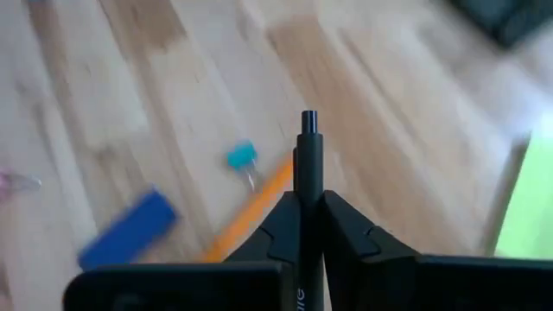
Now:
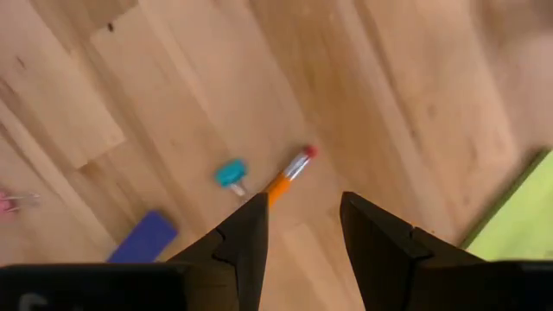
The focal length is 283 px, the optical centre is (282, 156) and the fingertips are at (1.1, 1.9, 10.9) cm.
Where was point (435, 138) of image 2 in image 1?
[427, 133]
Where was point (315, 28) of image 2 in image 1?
[318, 55]
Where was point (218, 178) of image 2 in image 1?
[227, 162]
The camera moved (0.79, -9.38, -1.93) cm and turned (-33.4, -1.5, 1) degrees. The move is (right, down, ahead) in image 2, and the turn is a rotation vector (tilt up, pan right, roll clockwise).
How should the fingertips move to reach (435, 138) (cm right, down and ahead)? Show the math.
In image 1: (427, 133)
Lens distortion: small
Without the rotation = (427, 133) rotated by (33.4, 1.5, -1) degrees = (476, -72)
Disparity in y = -72 - 138 = -210 px
Pixels from centre = -72 - 156 = -228 px
Depth = (focal length · move down - pixels from centre · move ahead) / disparity = (283 · (-9.38) - (-228) · (-1.93)) / (-210) = (-2654.54 - 440.04) / (-210) = -3094.58 / (-210) = 14.7 cm
Right of the camera = (x - centre x) · depth / focal length = (435 - 282) · 14.7 / 283 = 7.9 cm
Down from the camera = (y - centre y) · depth / focal length = (138 - 156) · 14.7 / 283 = -0.9 cm
From the fingertips = (right, down, depth) - fingertips = (7.9, -0.9, 14.7) - (1.1, 1.9, 10.9) = (6.8, -2.8, 3.8) cm
If I closed now, would that point be between the fingertips? no
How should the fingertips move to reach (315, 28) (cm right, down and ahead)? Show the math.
In image 1: (318, 55)
Lens distortion: small
Without the rotation = (318, 55) rotated by (33.4, 1.5, -1) degrees = (344, -223)
Disparity in y = -223 - 28 = -251 px
Pixels from centre = -223 - 156 = -379 px
Depth = (focal length · move down - pixels from centre · move ahead) / disparity = (283 · (-9.38) - (-379) · (-1.93)) / (-251) = (-2654.54 - 731.47) / (-251) = -3386.01 / (-251) = 13.5 cm
Right of the camera = (x - centre x) · depth / focal length = (315 - 282) · 13.5 / 283 = 1.6 cm
Down from the camera = (y - centre y) · depth / focal length = (28 - 156) · 13.5 / 283 = -6.1 cm
From the fingertips = (right, down, depth) - fingertips = (1.6, -6.1, 13.5) - (1.1, 1.9, 10.9) = (0.5, -8.0, 2.6) cm
If I closed now, would that point be between the fingertips? no
